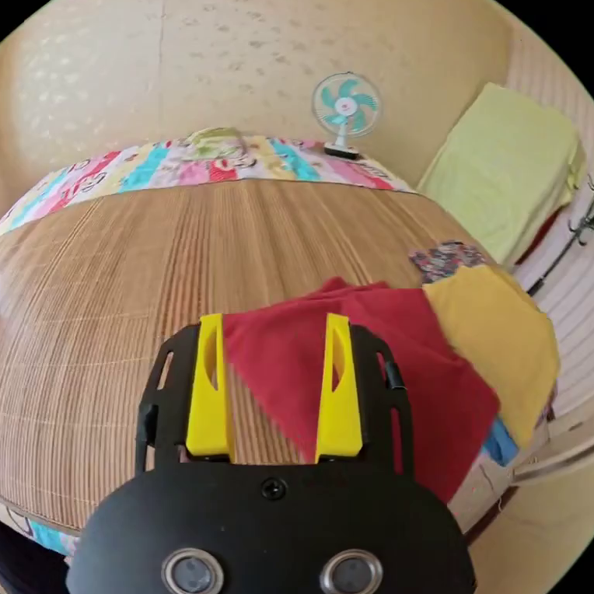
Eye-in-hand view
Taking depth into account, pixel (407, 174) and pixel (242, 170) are 1442 mm apart.
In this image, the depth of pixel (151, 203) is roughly 475 mm.
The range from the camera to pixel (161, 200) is 490 mm.
